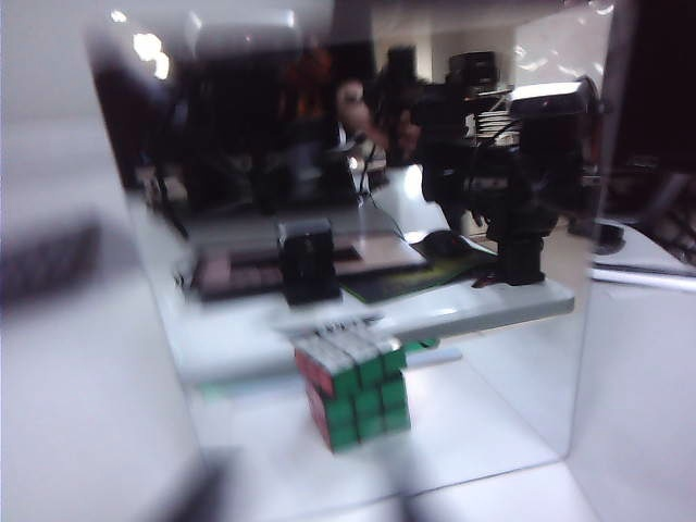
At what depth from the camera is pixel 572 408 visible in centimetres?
31.8

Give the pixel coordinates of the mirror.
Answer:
(359,218)

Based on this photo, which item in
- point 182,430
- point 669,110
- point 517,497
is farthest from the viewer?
point 669,110

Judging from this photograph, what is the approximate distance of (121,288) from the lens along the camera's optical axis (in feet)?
1.480

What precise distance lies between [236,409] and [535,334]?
0.226 meters

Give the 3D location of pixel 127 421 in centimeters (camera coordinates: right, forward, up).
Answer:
(-15.0, 32.4, -10.4)

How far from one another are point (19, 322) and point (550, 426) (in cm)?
41.9

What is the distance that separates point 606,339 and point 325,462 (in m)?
0.228

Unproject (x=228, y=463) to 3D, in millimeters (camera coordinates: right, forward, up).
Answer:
(-76, 295, -120)

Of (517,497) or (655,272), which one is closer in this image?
(517,497)

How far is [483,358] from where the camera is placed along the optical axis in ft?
1.177

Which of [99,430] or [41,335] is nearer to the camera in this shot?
[99,430]

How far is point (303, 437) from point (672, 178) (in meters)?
0.361

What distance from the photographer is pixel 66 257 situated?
0.475 m

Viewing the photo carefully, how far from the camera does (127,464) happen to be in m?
0.297

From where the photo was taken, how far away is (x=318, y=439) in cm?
30.7

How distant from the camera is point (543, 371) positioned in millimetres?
346

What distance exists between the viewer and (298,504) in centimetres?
27.1
